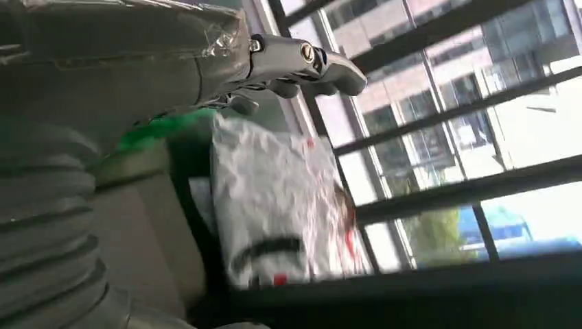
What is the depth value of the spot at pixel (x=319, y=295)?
around 22.6 centimeters
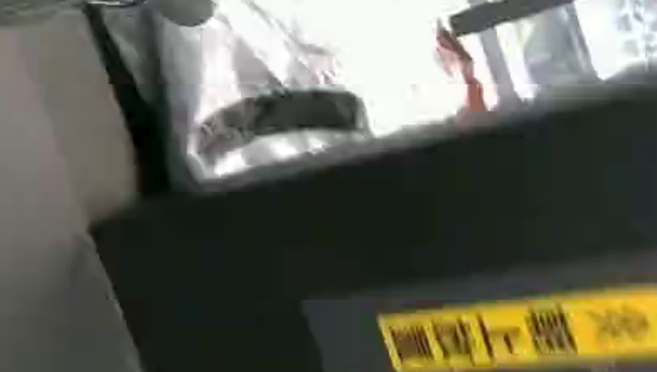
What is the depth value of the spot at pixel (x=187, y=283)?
around 28.2 centimeters
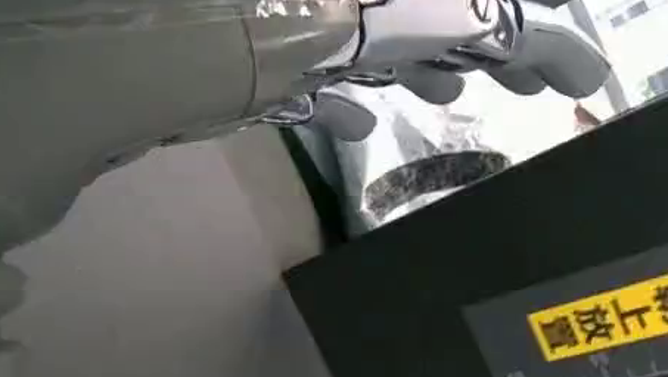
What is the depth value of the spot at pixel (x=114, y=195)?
around 26.8 centimeters
